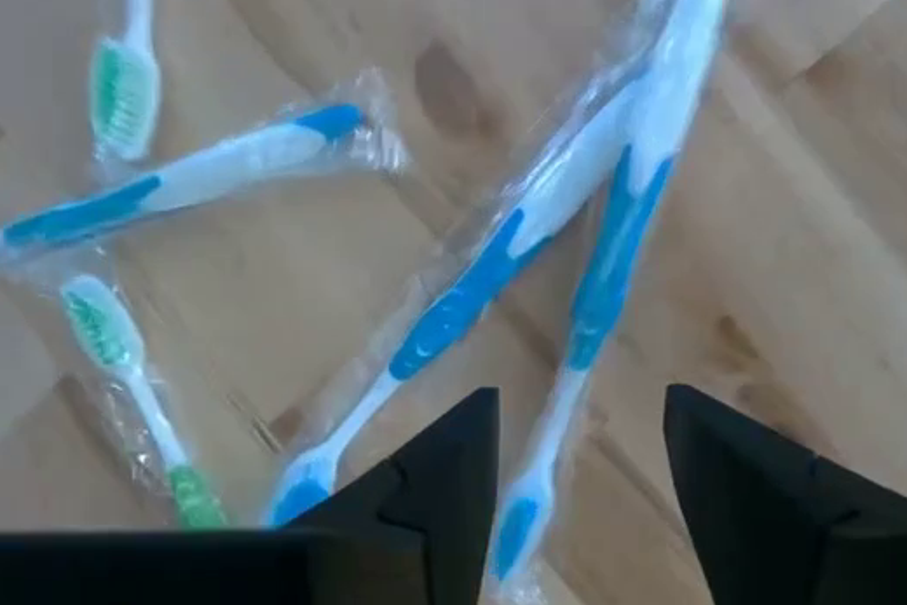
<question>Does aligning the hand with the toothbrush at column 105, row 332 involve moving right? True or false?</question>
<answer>false</answer>
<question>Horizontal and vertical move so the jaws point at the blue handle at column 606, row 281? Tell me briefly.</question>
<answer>Correction is 0.8 cm right and 0.9 cm up.</answer>
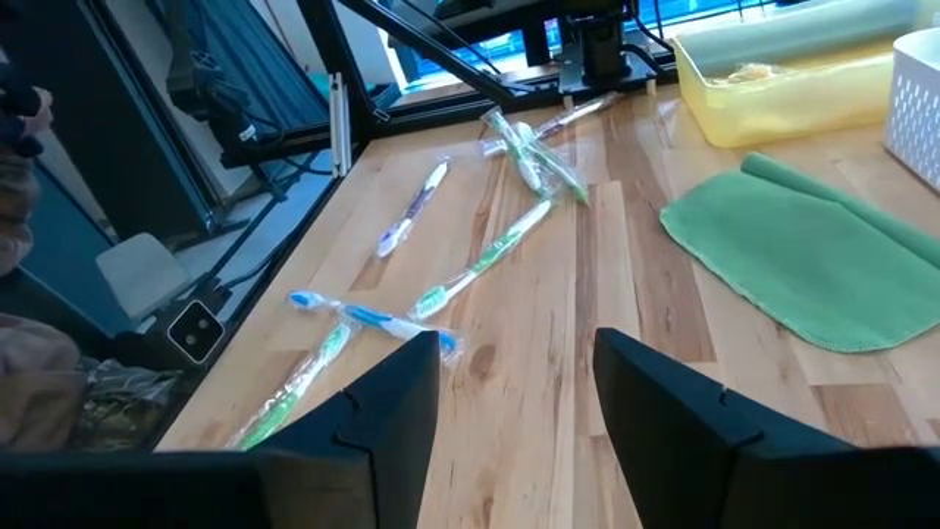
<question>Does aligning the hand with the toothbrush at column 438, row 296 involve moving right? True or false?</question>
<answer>false</answer>
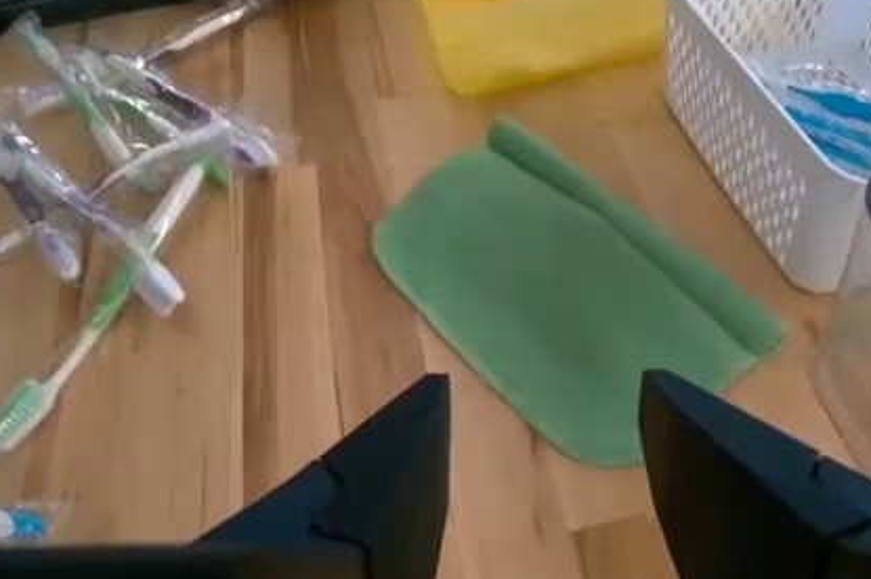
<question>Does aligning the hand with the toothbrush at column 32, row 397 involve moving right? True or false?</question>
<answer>false</answer>
